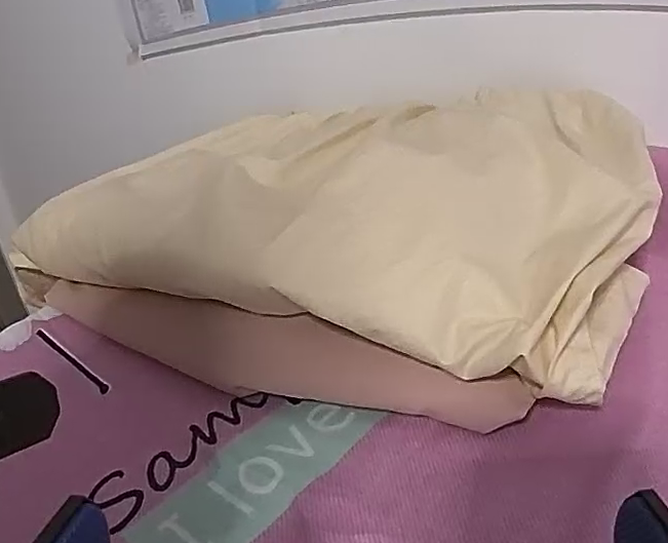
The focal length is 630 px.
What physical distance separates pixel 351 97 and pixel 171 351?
301mm

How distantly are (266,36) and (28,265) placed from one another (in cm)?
29.4

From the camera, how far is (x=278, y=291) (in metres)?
0.253

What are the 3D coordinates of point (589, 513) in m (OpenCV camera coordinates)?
(0.085, 0.079, 0.187)

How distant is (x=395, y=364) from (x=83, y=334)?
0.235 metres

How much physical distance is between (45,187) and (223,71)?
2.101ft

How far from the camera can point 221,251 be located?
0.277m

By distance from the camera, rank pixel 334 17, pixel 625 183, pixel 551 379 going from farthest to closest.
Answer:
pixel 334 17
pixel 625 183
pixel 551 379

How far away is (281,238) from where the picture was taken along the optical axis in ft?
0.861

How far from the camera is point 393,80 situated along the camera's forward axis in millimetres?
494

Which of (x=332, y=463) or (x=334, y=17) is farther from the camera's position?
(x=334, y=17)

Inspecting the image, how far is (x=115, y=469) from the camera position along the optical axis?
0.876 feet

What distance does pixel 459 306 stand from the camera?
0.233 meters

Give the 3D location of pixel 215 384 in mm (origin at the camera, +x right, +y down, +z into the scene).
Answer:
(-57, 54, 299)

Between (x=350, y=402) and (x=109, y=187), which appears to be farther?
(x=109, y=187)

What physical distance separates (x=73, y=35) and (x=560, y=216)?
2.541 feet

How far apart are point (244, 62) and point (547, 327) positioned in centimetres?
47.1

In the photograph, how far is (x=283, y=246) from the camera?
0.260m

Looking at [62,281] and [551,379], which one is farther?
[62,281]

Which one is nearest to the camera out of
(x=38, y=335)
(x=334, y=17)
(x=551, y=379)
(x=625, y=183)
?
(x=551, y=379)

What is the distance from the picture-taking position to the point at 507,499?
20.4 centimetres

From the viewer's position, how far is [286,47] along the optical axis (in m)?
0.552

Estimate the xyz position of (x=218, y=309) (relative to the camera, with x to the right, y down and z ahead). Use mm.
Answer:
(-55, 17, 297)
